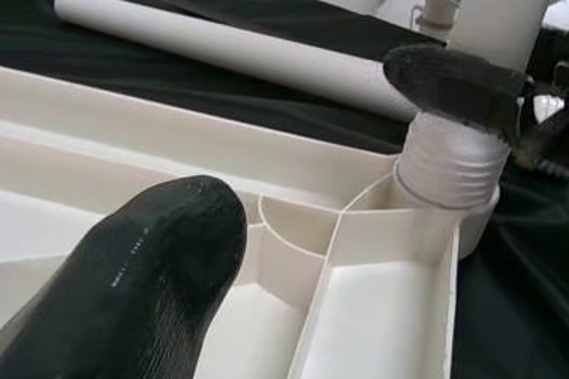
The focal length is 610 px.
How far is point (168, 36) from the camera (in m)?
0.399
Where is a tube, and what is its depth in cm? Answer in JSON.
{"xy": [337, 77], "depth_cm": 39.6}
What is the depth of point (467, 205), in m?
0.278
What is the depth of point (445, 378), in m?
0.200
